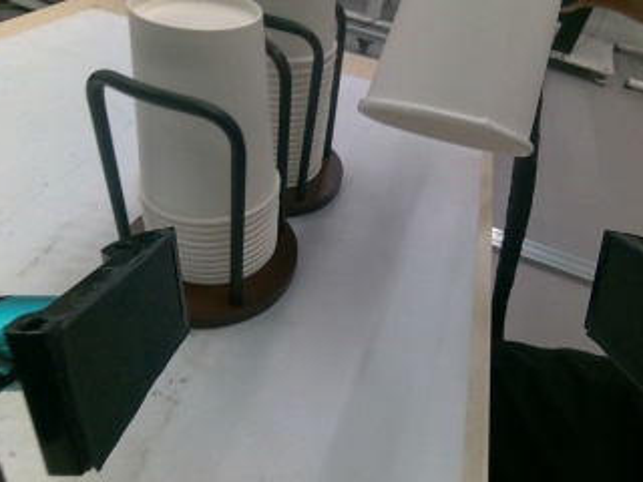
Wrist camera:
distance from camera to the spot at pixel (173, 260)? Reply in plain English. I'd say 9.4 centimetres.
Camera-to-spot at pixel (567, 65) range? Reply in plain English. It's about 241.8 centimetres away.
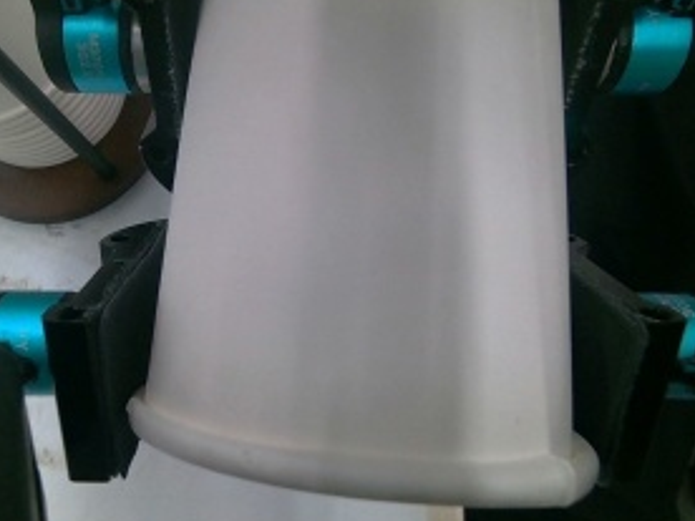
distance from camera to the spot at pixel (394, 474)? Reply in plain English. I'd say 5.8 centimetres.
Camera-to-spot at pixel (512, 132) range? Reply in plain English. It's about 6.9 centimetres away.
